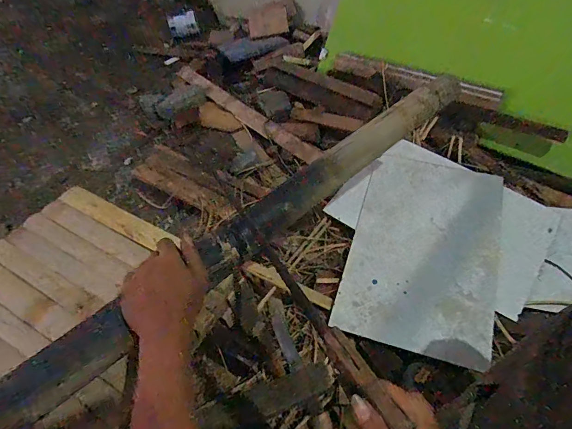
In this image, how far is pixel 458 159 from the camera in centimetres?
100.7

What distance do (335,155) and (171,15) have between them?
45.31 inches

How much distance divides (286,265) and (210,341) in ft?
0.88

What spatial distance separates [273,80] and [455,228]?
94.9cm

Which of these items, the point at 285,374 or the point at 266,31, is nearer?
the point at 285,374

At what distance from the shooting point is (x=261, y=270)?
2.800 ft

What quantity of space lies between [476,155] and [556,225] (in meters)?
0.27

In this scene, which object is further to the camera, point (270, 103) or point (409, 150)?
point (270, 103)

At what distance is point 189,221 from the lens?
109.4 centimetres

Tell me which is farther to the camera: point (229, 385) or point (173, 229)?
point (173, 229)

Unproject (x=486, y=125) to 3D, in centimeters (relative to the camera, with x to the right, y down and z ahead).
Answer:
(57.2, -25.3, 100.2)

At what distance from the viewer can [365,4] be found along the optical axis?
1.16 metres

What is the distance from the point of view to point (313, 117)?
4.038 ft

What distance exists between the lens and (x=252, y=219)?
101.8 centimetres

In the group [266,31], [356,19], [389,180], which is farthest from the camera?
[266,31]

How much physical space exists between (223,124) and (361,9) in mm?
609

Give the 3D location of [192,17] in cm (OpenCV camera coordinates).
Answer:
(-42.1, -89.5, 169.1)

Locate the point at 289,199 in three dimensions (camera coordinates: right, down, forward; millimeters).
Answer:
(12, -42, 1030)

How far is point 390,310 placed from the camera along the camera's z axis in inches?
30.99

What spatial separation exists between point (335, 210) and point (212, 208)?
374 mm

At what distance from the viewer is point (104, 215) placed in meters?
0.62

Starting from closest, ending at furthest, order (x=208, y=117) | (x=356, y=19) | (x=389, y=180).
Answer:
(x=389, y=180) < (x=356, y=19) < (x=208, y=117)

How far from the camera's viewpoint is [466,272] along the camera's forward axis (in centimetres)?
80.6
